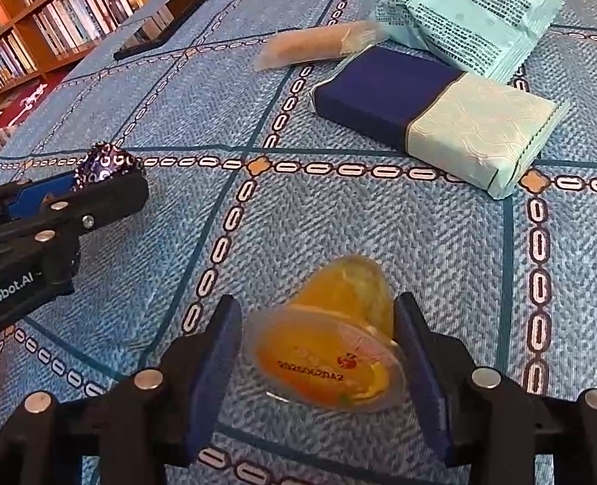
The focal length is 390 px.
Please tell me the depth of the point at (280,431) as seen from the camera. Answer: The point at (280,431) appears at a camera distance of 11.7 centimetres.
the depth at the point at (437,164)? Answer: Relative to the camera, the point at (437,164) sits at a depth of 15.1 centimetres.
Please identify which of the jelly cup near (339,344) and the point at (161,309) is nearest the camera. Answer: Of the jelly cup near (339,344) and the point at (161,309), the lower depth value goes to the jelly cup near (339,344).
Can you see whether the point at (304,278) or the point at (254,216) is farther from the camera? Answer: Of the point at (304,278) and the point at (254,216), the one with the larger depth is the point at (254,216).
Is the point at (213,7) at a shallower depth than the point at (255,394)? True or false? Answer: False.
